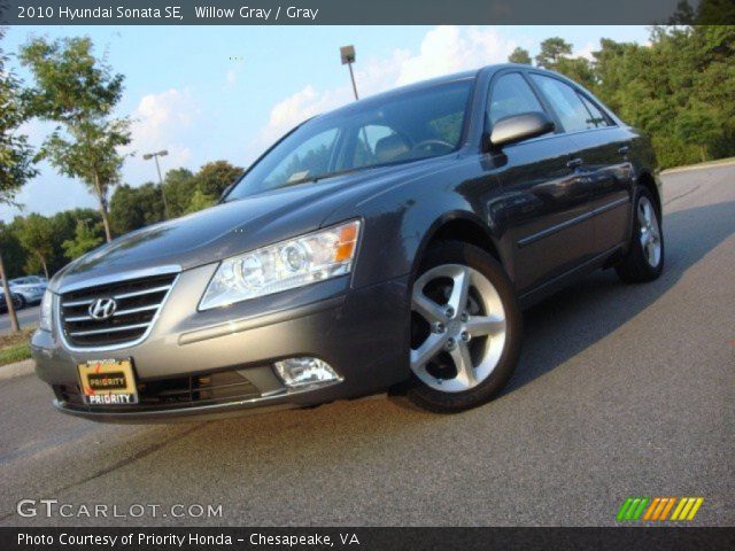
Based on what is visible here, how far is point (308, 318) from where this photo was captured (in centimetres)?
271

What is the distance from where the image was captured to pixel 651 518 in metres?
2.14

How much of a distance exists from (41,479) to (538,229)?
2704 millimetres

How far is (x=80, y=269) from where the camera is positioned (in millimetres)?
3291

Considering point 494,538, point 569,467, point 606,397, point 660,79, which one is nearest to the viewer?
point 494,538

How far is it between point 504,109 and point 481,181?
0.87 m

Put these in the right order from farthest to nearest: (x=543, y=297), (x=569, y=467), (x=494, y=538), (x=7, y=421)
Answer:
1. (x=7, y=421)
2. (x=543, y=297)
3. (x=569, y=467)
4. (x=494, y=538)

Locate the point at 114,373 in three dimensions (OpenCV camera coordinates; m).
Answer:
(-0.99, 0.38, 2.91)

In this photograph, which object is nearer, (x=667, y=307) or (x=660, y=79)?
(x=667, y=307)

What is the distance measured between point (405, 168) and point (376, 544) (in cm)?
186

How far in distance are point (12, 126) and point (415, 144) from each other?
8.18 m

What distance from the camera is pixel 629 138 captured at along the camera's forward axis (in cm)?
569

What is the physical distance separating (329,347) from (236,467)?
2.37 ft

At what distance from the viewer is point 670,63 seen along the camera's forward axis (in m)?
53.3

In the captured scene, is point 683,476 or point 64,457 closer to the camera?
point 683,476

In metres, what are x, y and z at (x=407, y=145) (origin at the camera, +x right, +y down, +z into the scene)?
(0.21, -0.70, 3.97)

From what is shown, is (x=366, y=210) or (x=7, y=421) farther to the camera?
(x=7, y=421)

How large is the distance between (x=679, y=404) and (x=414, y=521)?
52.6 inches

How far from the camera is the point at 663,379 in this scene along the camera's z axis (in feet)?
11.0

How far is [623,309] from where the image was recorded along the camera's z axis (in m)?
4.88

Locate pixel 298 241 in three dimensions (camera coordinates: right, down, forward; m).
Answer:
(-0.26, -0.13, 2.81)

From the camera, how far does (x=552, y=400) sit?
327 cm

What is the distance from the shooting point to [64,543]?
2.54 m
